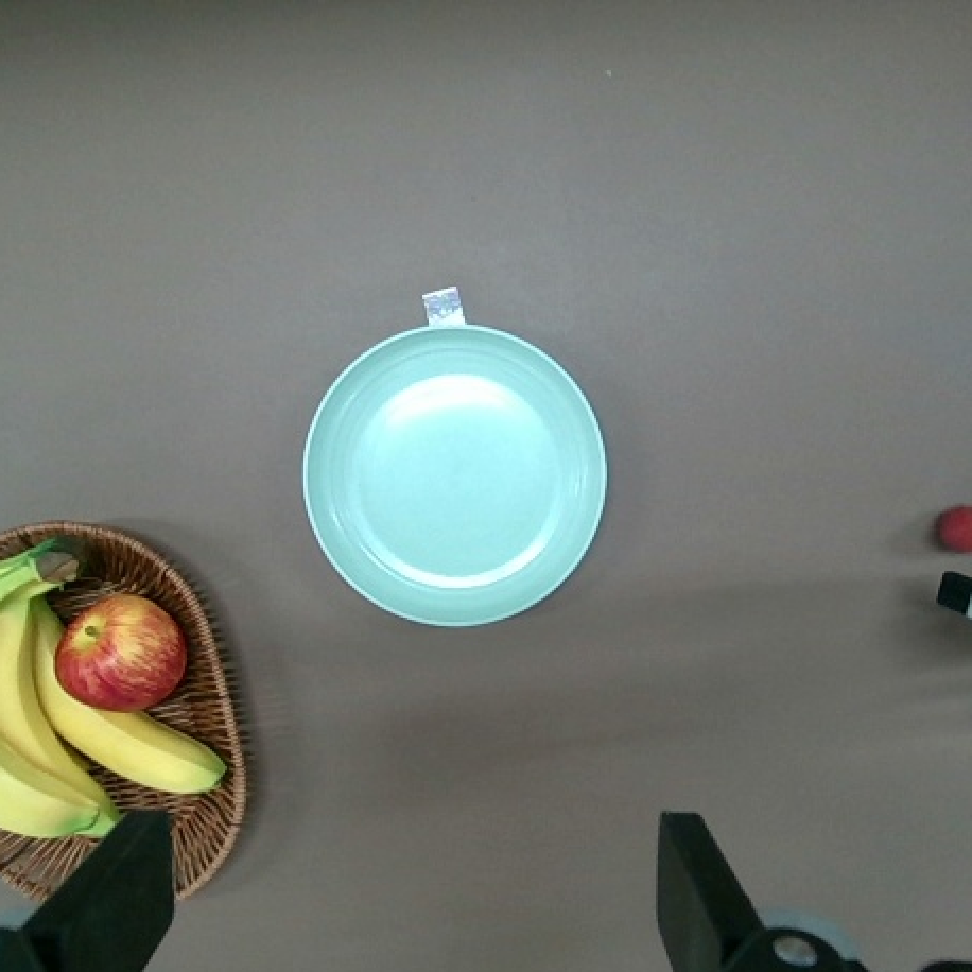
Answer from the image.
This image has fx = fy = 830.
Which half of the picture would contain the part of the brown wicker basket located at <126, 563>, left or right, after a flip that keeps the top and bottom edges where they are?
right
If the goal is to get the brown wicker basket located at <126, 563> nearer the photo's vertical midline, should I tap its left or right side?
left
